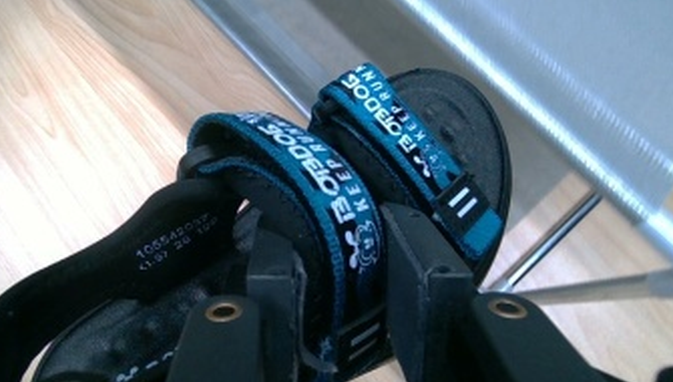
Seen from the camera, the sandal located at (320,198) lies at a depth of 9 cm.
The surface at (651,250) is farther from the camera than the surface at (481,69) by 18 cm.
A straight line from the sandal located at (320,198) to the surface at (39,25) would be 42 cm long.
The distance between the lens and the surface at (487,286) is 34 cm.
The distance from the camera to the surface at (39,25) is 38 cm.
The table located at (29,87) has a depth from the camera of 36 cm.
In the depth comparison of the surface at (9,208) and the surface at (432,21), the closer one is the surface at (432,21).
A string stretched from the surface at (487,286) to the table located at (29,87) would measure 41 cm.
